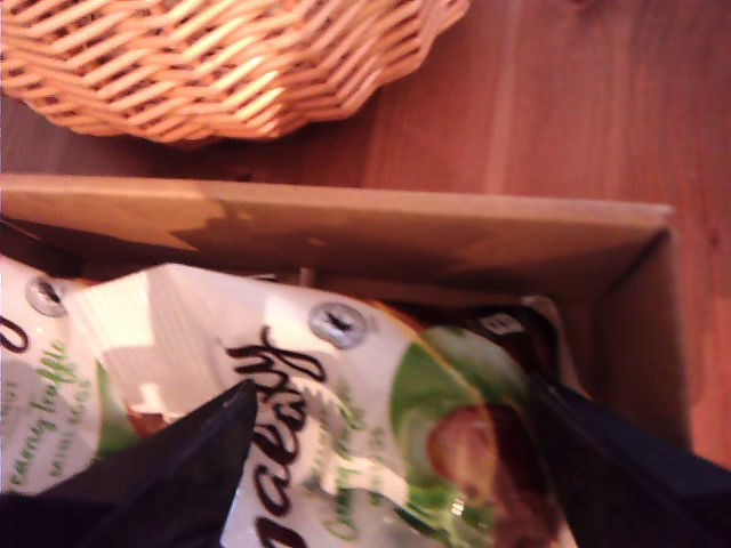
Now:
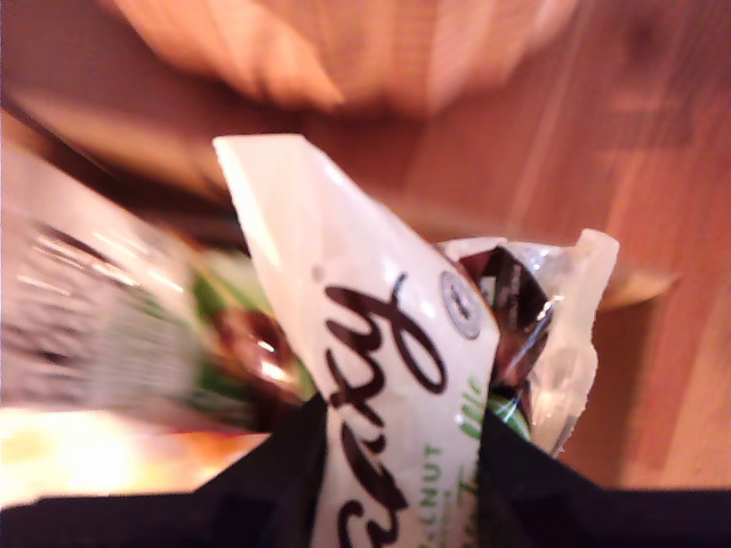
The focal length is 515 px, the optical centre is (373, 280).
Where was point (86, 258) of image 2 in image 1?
out of view
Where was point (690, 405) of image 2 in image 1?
out of view
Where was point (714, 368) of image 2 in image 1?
out of view
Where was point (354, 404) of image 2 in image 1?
moved
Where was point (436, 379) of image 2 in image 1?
moved
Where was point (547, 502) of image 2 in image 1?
on the gripper
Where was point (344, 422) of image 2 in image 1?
moved
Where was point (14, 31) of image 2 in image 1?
out of view
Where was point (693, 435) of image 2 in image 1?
out of view
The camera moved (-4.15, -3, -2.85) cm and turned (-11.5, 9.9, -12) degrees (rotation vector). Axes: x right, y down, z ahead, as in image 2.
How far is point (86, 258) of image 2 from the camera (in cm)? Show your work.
Same point in image 1: out of view, so can't triangulate
Depth by eye ≈ 15.1 cm
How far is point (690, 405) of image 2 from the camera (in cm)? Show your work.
Same point in image 1: out of view, so can't triangulate
Depth by eye ≈ 21.1 cm
